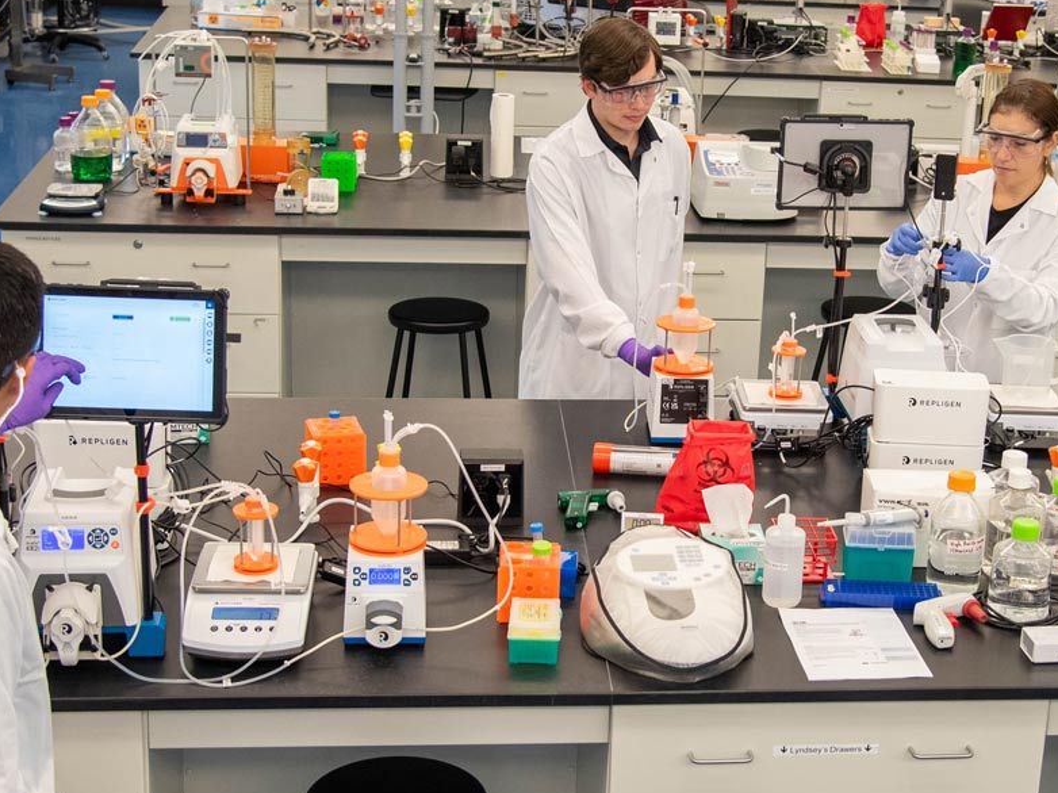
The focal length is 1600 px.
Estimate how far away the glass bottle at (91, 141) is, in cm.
481.6
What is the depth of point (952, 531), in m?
2.691
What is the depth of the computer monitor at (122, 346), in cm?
238.5
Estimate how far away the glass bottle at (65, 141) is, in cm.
482.4
